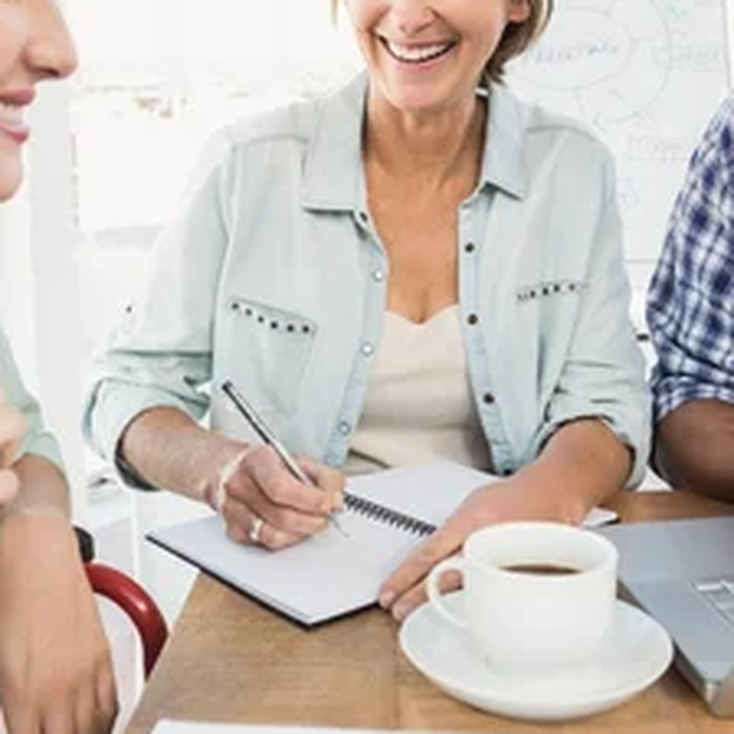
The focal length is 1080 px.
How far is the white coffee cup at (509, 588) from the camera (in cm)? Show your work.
Endpoints: (426, 599), (618, 600)
Actual size ~ 12.0 cm
Apparent size = sqrt((618 - 426)**2 + (600 - 599)**2) = 192 px
Depth = focal length * actual size / apparent size = 1080 * 12.0 / 192 = 67.5 cm
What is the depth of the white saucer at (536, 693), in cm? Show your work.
Endpoints: (401, 652), (673, 647)
Actual size ~ 17.4 cm
Apparent size = sqrt((673 - 401)**2 + (652 - 647)**2) = 272 px
Depth = focal length * actual size / apparent size = 1080 * 17.4 / 272 = 69.1 cm
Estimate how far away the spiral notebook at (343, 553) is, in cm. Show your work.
Endpoints: (175, 559), (492, 477)
Actual size ~ 27.9 cm
Apparent size = sqrt((492 - 175)**2 + (559 - 477)**2) = 327 px
Depth = focal length * actual size / apparent size = 1080 * 27.9 / 327 = 92.1 cm
